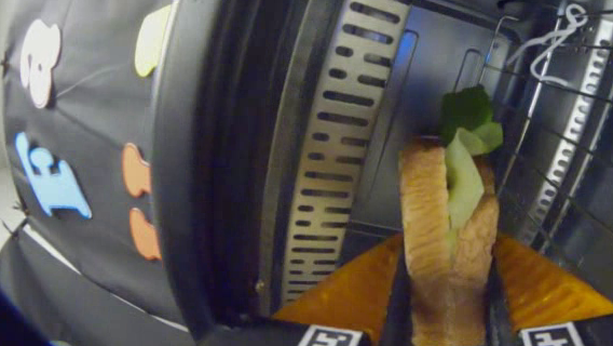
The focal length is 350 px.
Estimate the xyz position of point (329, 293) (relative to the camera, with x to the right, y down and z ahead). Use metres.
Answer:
(0.004, 0.044, 0.105)

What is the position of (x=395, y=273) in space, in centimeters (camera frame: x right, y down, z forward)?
(2.7, 4.0, 11.4)

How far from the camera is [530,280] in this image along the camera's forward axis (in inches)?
3.49

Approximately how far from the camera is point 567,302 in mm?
72

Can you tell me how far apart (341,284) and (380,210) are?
0.729 ft

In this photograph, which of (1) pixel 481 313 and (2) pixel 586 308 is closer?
(2) pixel 586 308

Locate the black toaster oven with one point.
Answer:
[502,26]

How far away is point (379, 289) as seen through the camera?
10.5 centimetres

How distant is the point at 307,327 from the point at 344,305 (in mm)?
18

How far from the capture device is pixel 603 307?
0.063 m

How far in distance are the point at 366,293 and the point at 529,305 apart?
4.8 cm

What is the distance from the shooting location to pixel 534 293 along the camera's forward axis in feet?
0.268

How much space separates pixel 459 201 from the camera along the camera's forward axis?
0.366ft

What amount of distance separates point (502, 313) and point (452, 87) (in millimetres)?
237

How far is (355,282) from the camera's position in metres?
0.110

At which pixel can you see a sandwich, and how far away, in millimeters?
(447,229), 109 millimeters

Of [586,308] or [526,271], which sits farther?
[526,271]

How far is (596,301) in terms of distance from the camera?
67 millimetres
